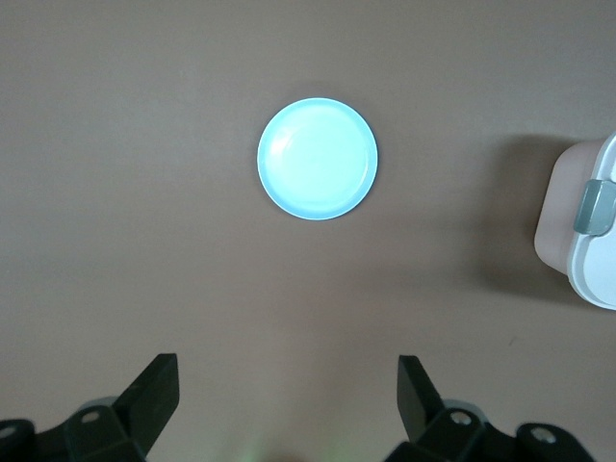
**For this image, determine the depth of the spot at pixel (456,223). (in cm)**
Looks like 60.1cm.

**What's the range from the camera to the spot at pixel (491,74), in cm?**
About 55.9cm from the camera.

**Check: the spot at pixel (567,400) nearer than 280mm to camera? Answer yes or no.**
No

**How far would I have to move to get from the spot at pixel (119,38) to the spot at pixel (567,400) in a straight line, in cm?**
~95.6cm

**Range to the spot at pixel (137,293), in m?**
0.649m.

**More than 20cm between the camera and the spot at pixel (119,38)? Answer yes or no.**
Yes

